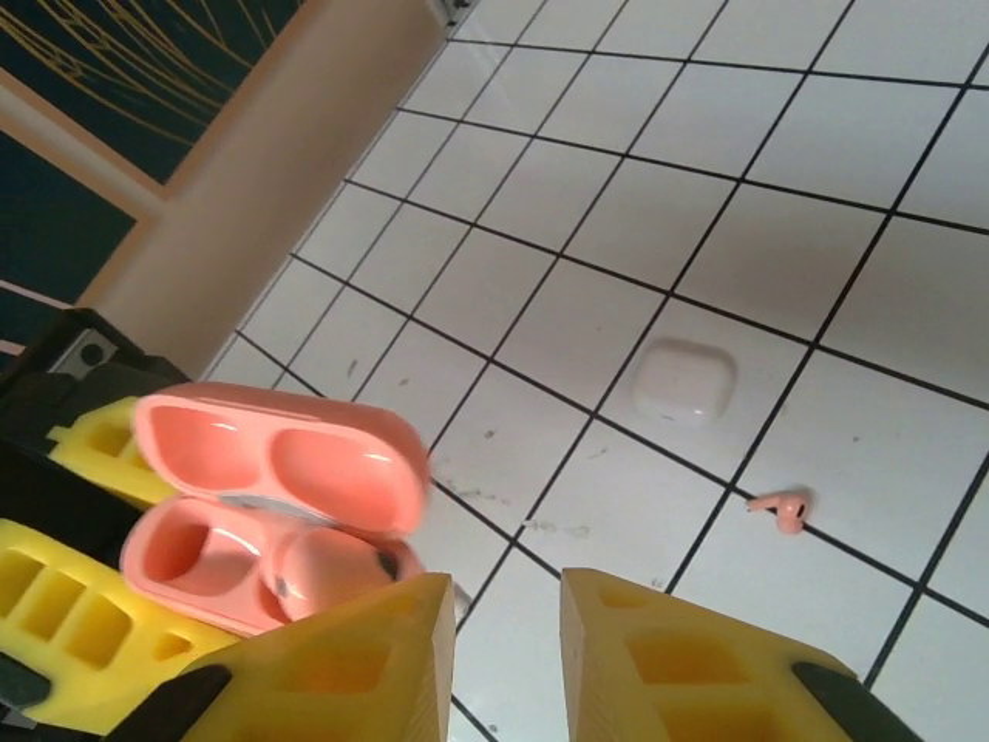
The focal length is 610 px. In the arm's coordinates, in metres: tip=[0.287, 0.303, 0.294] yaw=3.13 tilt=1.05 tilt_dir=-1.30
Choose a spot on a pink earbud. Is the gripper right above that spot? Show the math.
Pink earbud: pixel (791, 506)
Where the gripper would land: (747, 688)
Error right in the picture ≈ 0.042 m
Error up in the picture ≈ 0.085 m
Picture right, in the arm's axes = (cos(yaw), sin(yaw)) = (cos(3.13), sin(3.13)) = (-1.000, 0.012)
Picture up, in the arm's axes = (-sin(yaw), cos(yaw)) = (-0.012, -1.000)
Move = error right × picture right + error up × picture up = 0.042 × (-1.000, 0.012) + 0.085 × (-0.012, -1.000) = (-0.043, -0.084) m
Target = tip + move = (0.287, 0.303) + (-0.043, -0.084) = (0.244, 0.219) m
Distance to move = √((-0.043)² + (-0.084)²) = 0.094 m
Lined up (within 0.02 m)? 0.094 ≥ 0.02, so no
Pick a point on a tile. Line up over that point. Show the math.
Tile: pixel (850, 139)
Where the gripper would land: (747, 688)
Error right in the picture ≈ 0.135 m
Error up in the picture ≈ 0.326 m
Picture right, in the arm's axes = (cos(yaw), sin(yaw)) = (cos(3.13), sin(3.13)) = (-1.000, 0.012)
Picture up, in the arm's axes = (-sin(yaw), cos(yaw)) = (-0.012, -1.000)
Move = error right × picture right + error up × picture up = 0.135 × (-1.000, 0.012) + 0.326 × (-0.012, -1.000) = (-0.139, -0.324) m
Target = tip + move = (0.287, 0.303) + (-0.139, -0.324) = (0.148, -0.021) m
Distance to move = √((-0.139)² + (-0.324)²) = 0.353 m
Lined up before moving (within 0.02 m)? 0.353 ≥ 0.02, so no
